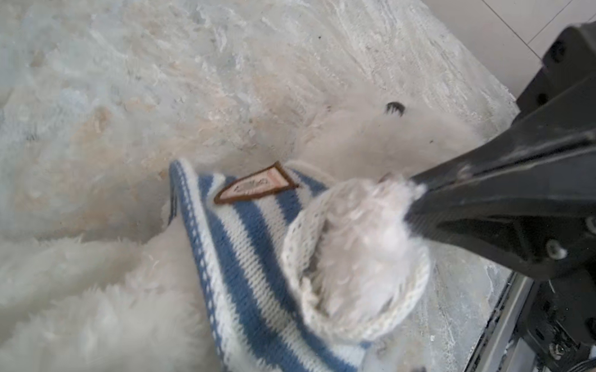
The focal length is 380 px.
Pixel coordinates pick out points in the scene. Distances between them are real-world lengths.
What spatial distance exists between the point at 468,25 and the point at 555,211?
0.640 metres

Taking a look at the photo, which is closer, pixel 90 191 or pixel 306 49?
pixel 90 191

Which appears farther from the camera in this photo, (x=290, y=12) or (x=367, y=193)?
(x=290, y=12)

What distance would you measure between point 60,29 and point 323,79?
0.240 metres

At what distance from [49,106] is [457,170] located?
0.920 ft

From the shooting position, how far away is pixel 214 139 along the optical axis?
31.7 cm

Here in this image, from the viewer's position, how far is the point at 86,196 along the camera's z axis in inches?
10.08

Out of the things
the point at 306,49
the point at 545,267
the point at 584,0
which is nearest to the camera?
the point at 545,267

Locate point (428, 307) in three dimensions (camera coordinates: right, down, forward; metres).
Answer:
(0.112, 0.098, 0.320)

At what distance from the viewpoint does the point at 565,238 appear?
5.14 inches

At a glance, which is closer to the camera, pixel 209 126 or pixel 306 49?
pixel 209 126

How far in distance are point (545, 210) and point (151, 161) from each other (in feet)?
0.834

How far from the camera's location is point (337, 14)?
1.606 feet

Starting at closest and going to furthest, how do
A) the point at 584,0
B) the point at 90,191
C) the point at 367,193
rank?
the point at 367,193 < the point at 90,191 < the point at 584,0

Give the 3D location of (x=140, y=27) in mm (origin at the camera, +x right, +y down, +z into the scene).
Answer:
(-141, -134, 346)

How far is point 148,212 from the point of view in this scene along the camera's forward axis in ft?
0.875

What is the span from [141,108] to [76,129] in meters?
0.048

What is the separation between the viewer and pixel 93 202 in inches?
10.10

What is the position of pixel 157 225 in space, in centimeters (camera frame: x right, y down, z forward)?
(-9.5, 2.5, 26.5)

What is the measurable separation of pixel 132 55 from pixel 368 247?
29.4cm

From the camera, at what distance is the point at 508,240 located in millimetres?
143

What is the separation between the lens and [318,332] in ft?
0.379

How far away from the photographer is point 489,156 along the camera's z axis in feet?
0.386
